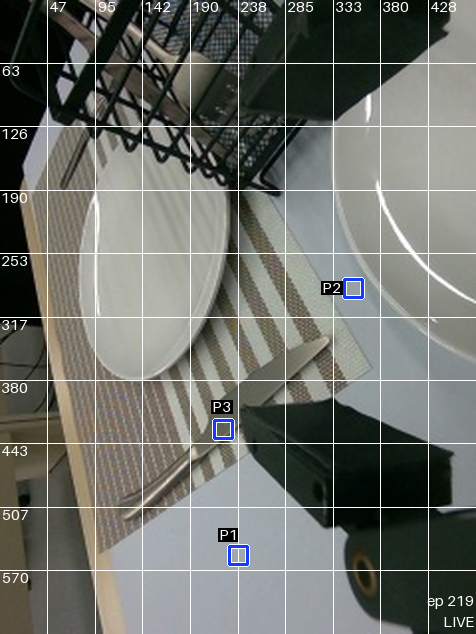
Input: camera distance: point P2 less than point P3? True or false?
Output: True.
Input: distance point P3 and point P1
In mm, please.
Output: 72 millimetres.
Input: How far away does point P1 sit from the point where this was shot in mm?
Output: 256 millimetres.
